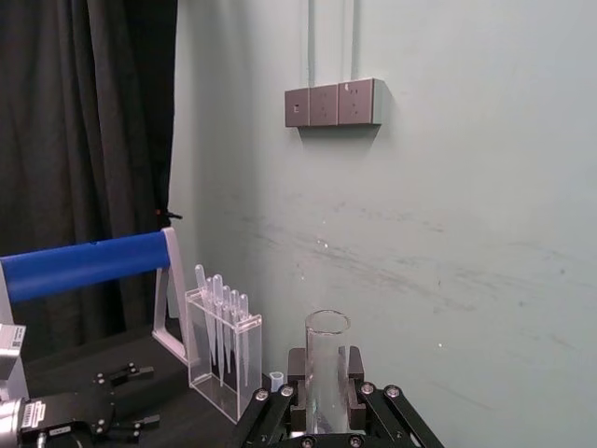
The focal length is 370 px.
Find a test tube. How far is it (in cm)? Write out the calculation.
Pixel: (322, 392)
Opposite edges: (305, 371), (347, 371)
Size in pixels = 347 - 305 = 42 px
True size ~ 1.7 cm
Depth = focal length * true size / size in pixels = 370 * 1.7 / 42 = 15.0 cm
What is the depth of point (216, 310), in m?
0.616
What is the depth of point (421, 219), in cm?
73.6
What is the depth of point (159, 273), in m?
0.786
